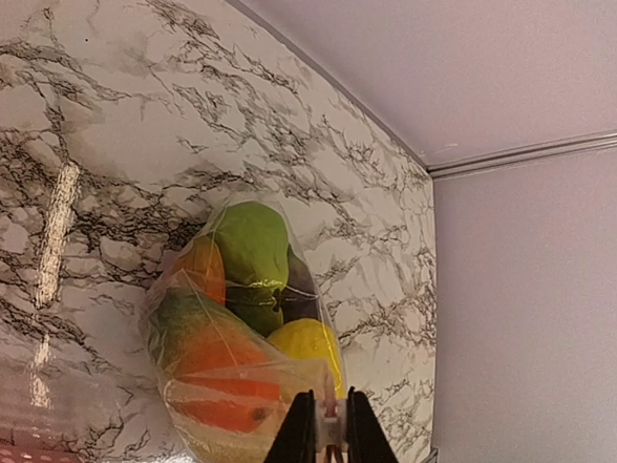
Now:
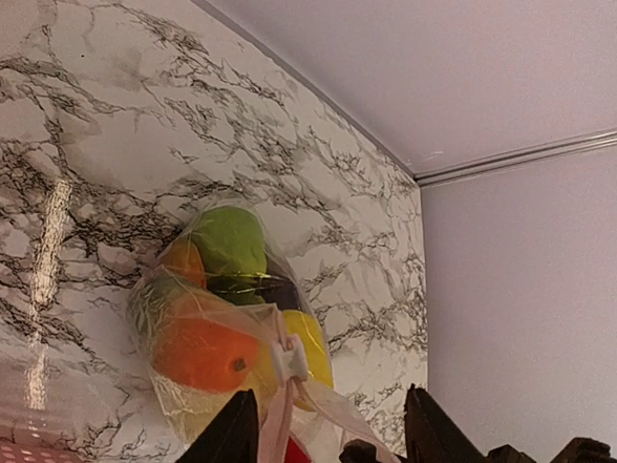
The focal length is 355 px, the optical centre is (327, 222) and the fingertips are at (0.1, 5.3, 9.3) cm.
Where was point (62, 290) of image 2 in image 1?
[63, 287]
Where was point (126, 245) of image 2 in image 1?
[130, 239]
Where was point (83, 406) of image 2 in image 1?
[84, 407]
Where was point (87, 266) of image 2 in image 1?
[89, 261]
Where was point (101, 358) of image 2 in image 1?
[103, 357]
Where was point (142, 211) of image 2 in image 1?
[147, 203]
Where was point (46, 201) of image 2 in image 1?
[46, 193]
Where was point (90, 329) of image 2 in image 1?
[92, 327]
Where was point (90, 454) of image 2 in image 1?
[92, 455]
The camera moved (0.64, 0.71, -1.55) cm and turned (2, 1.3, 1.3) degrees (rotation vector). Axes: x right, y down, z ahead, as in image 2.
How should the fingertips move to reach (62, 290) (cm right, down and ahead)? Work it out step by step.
Match in image 1: (63, 287)
Lens distortion: large, but it mostly cancels out here
Corrected for the turn = (63, 287) rotated by (-2, -1.3, -1.3) degrees = (50, 307)
Parallax in y = 307 - 290 = 17 px
Pixels from centre = 307 - 222 = 85 px
Depth = (focal length · move down - pixels from centre · move ahead) / parallax = (355 · 0.71 - 85 · (-1.55)) / 17 = (252.05 - (-131.75)) / 17 = 383.8 / 17 = 22.6 cm
Right of the camera ≈ -21.2 cm
Down from the camera ≈ 5.4 cm
From the fingertips = (right, down, depth) - fingertips = (-21.2, 5.4, 22.6) - (0.1, 5.3, 9.3) = (-21.3, 0.1, 13.3) cm
If I closed now, would that point be between the fingertips? no
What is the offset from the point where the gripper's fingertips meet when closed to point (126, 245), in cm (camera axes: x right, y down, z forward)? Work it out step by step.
Match in image 1: (130, 239)
Lens distortion: large, but it mostly cancels out here
Corrected for the turn = (130, 239) rotated by (-2, -1.3, -1.3) degrees = (119, 256)
Parallax in y = 256 - 245 = 11 px
Pixels from centre = 256 - 222 = 34 px
Depth = (focal length · move down - pixels from centre · move ahead) / parallax = (355 · 0.71 - 34 · (-1.55)) / 11 = (252.05 - (-52.7)) / 11 = 304.75 / 11 = 27.7 cm
Right of the camera ≈ -17.6 cm
Down from the camera ≈ 2.0 cm
From the fingertips = (right, down, depth) - fingertips = (-17.6, 2.0, 27.7) - (0.1, 5.3, 9.3) = (-17.7, -3.3, 18.4) cm
If I closed now, would that point be between the fingertips? no
